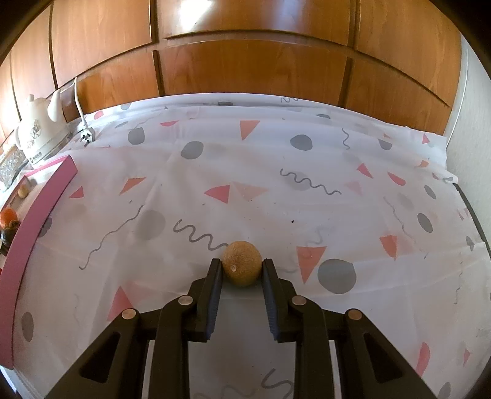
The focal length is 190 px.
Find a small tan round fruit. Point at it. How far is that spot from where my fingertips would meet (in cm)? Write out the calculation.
Where the fingertips would meet: pixel (242, 266), depth ≈ 12.9 cm
Small tan round fruit: pixel (241, 258), depth ≈ 11.0 cm
Ahead = object depth − fingertip depth = 11.0 − 12.9 = -1.9 cm
Right of the fingertips ≈ -0.1 cm
Down from the fingertips ≈ -1.0 cm
Straight-line distance = √(ahead² + right² + down²) = √((-1.9)² + (-0.1)² + (-1.0)²) = 2.1 cm
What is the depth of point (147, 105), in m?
0.313
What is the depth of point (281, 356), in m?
0.084
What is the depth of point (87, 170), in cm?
19.6
